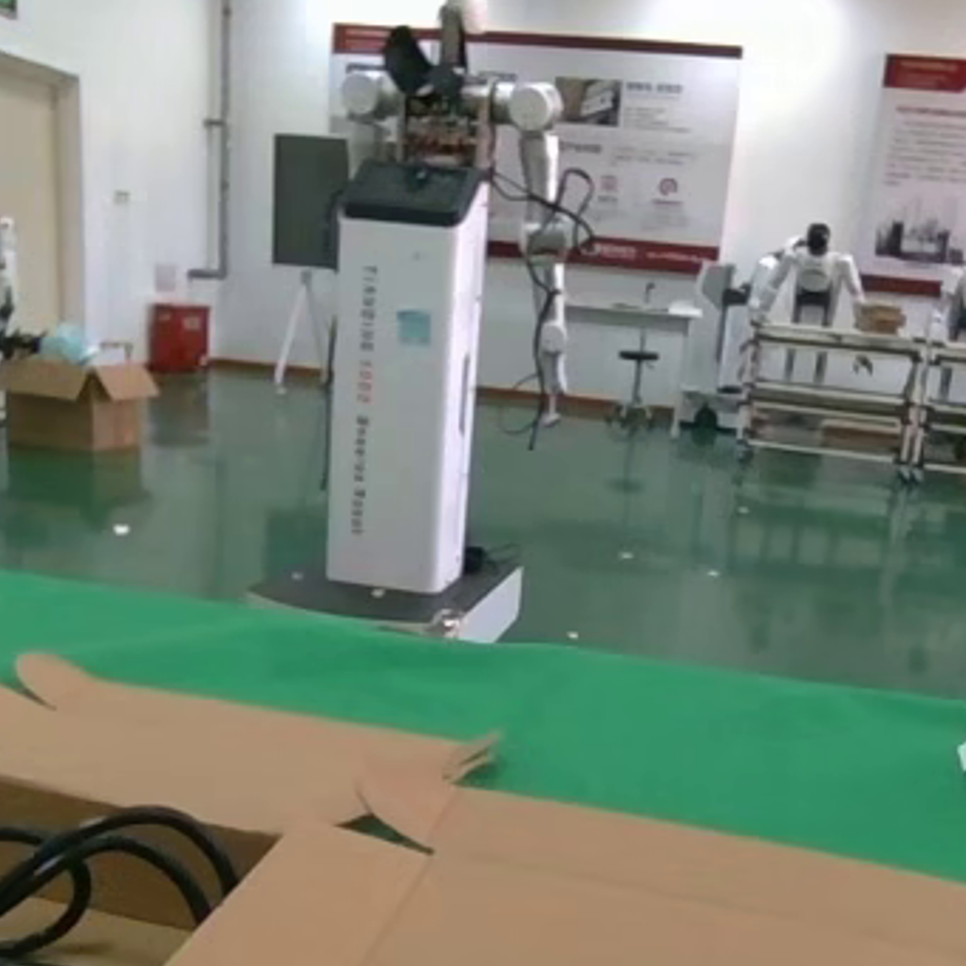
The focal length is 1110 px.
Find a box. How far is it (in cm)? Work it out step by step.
Location: (77, 409)
Opposite edges: (7, 403), (145, 403)
Apparent size = 145 - 7 = 138 px
Physical size ≈ 62.3 cm
Distance = focal length * physical size / apparent size = 1110 * 62.3 / 138 = 501.1 cm
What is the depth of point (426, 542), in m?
2.62
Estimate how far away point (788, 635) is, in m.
3.51
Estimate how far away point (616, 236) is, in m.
6.47
